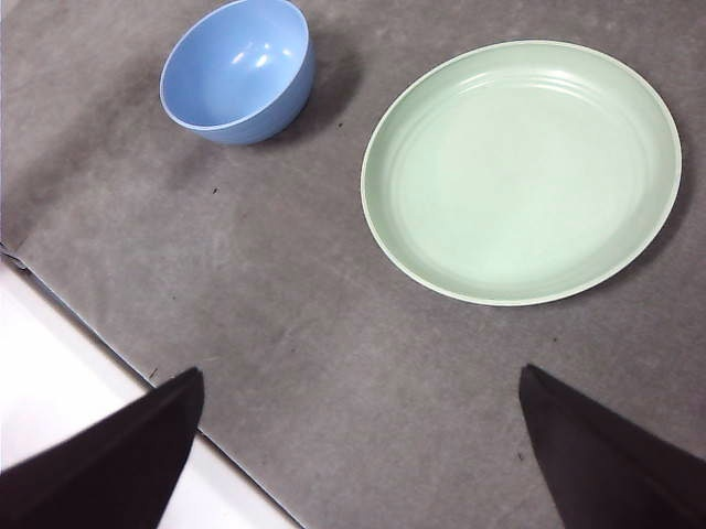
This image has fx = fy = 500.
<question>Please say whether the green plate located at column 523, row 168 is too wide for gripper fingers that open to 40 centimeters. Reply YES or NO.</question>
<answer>NO</answer>
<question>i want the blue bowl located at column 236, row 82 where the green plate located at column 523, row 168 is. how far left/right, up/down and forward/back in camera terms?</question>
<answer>Right by 22.7 centimeters, then down by 10.2 centimeters, then back by 11.7 centimeters</answer>
